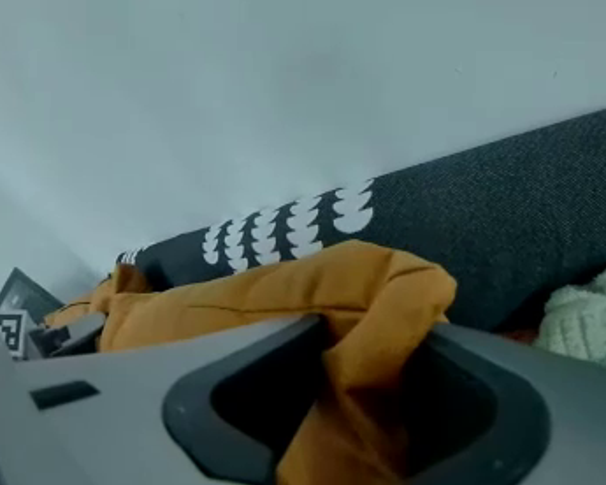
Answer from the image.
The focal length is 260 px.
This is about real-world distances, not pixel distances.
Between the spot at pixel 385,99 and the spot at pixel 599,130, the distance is 175 mm.
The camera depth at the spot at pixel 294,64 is 187 mm.
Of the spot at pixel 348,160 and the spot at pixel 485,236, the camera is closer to the spot at pixel 485,236.
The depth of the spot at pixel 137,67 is 238 mm.
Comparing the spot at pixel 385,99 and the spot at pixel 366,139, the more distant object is the spot at pixel 366,139.
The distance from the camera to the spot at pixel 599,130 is 108 mm.
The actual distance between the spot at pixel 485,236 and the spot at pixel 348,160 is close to 147 mm.
